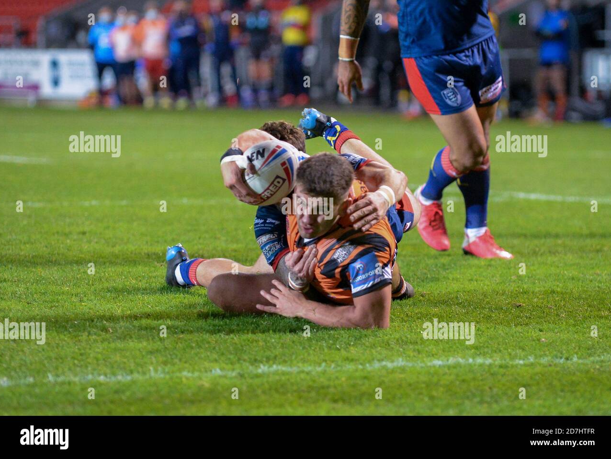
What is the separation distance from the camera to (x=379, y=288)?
3.93 m

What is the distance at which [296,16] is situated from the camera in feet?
75.5

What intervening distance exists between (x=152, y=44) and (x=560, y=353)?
23.1 meters

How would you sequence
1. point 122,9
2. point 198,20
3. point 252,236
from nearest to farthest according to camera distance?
point 252,236 < point 198,20 < point 122,9

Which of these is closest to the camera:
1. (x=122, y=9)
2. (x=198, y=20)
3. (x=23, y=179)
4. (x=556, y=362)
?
(x=556, y=362)

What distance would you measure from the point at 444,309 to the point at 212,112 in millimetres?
18174

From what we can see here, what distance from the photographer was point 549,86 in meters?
19.4

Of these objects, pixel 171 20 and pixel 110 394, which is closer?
pixel 110 394

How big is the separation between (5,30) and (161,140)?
1891cm

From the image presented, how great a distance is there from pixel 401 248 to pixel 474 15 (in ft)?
5.81

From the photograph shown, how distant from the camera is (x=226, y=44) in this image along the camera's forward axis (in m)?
24.0

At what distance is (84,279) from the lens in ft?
16.7

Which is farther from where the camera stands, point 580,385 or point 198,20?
point 198,20

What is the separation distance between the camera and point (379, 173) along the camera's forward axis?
173 inches

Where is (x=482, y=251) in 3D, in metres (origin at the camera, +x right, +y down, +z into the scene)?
(1.20, 0.15, 6.06)

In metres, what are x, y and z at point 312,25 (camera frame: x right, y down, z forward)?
(0.21, -6.29, 27.50)

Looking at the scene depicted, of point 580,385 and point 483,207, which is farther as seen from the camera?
point 483,207

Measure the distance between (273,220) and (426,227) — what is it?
201cm

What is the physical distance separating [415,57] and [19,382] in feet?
10.9

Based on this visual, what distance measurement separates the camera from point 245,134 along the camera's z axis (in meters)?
4.54

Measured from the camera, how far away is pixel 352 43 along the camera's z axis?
5.60 metres

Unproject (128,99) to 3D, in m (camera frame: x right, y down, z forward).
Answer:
(-5.02, -3.69, 25.28)

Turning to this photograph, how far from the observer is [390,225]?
4.49 meters
